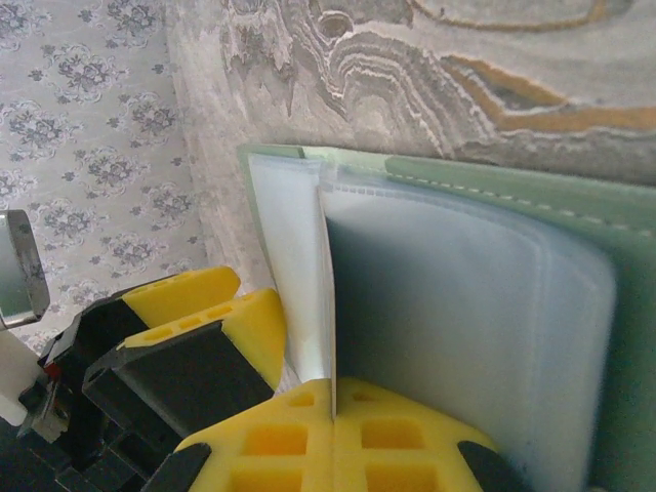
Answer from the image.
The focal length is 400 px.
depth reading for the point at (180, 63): 35.0 cm.
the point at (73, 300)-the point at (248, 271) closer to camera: The point at (248, 271).
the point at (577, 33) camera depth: 4.2 cm.
